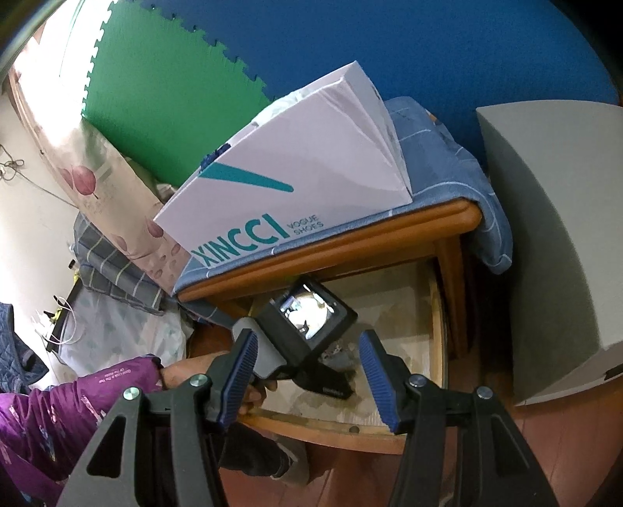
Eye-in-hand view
In this photo, of the green foam mat at 156,98 and the blue checked cloth at 440,156, the one closer to the camera is the blue checked cloth.
Straight-line distance, the green foam mat at 156,98 to the orange-brown wooden bedside table at 351,242: 30.2 inches.
The distance between the lens and point 300,136 is 6.0 inches.
In camera coordinates, point 428,233 has a depth of 7.0 inches.
